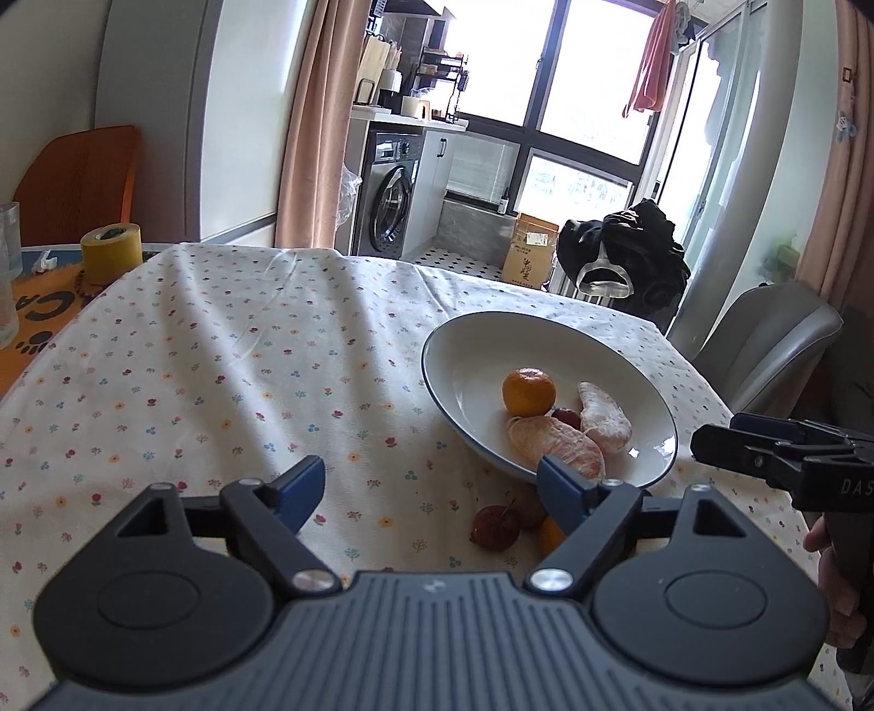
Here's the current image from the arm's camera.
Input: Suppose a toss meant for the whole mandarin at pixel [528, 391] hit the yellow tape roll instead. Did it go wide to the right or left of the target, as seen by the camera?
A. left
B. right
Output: A. left
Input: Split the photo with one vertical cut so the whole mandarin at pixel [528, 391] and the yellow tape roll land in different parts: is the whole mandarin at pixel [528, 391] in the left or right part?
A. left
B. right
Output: B. right
